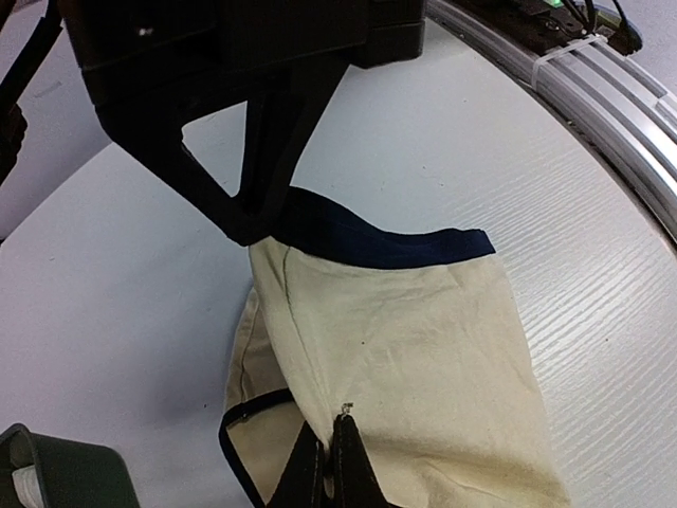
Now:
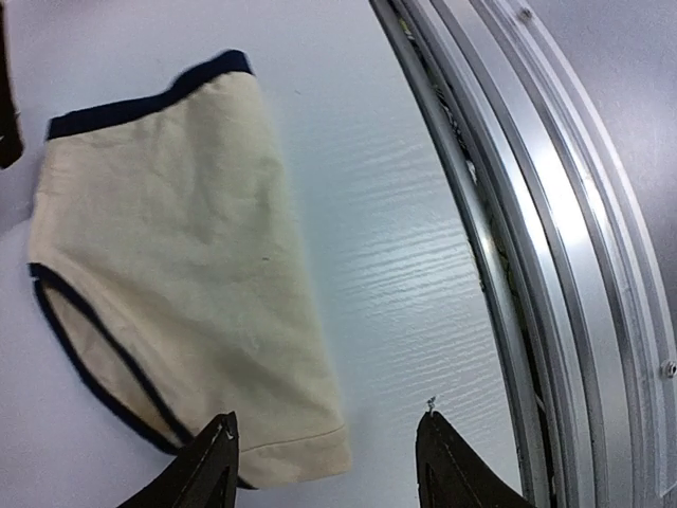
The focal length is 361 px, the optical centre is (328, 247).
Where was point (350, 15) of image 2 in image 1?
[622, 219]
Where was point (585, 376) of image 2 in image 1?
out of view
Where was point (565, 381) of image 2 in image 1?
out of view
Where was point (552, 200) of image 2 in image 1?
out of view
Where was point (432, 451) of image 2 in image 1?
on the gripper
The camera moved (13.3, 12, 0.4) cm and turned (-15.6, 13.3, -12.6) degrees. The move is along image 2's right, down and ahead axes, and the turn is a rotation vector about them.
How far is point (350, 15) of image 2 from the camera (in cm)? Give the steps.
Same point in image 1: (622, 219)
Lens distortion: too large to triangulate
Depth by eye: about 20.5 cm
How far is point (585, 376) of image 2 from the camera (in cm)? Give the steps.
Same point in image 1: out of view, so can't triangulate
Depth by eye: about 14.3 cm
